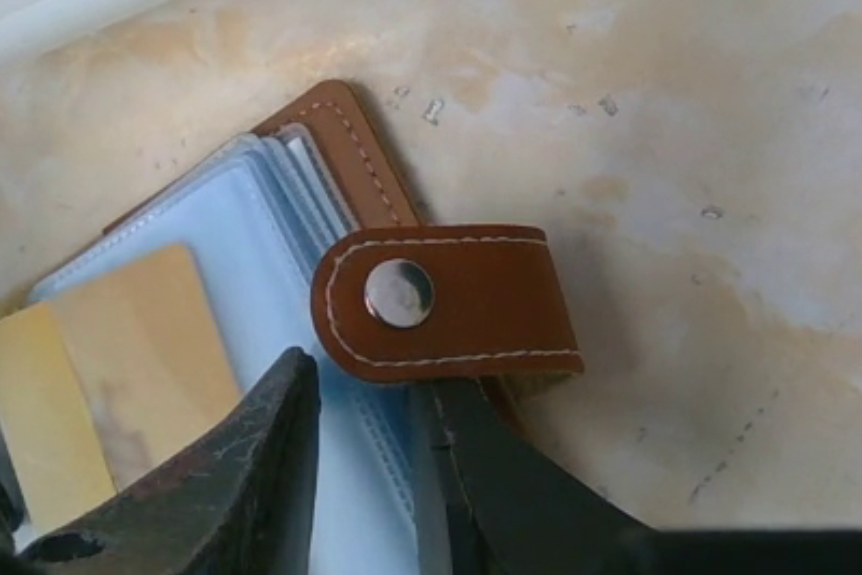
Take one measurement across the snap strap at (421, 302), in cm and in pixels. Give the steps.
True span: about 3.7 cm
Edges: (310, 307), (562, 297)
Apparent span = sqrt((562 - 310)^2 + (307 - 297)^2) = 252 px
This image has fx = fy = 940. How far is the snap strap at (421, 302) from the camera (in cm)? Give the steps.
Distance = focal length * true span / apparent span = 940 * 3.7 / 252 = 13.8 cm
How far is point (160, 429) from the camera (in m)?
0.165
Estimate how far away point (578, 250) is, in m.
0.146
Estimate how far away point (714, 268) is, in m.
0.138
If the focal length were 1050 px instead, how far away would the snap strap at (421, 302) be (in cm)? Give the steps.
Distance = focal length * true span / apparent span = 1050 * 3.7 / 252 = 15.4 cm
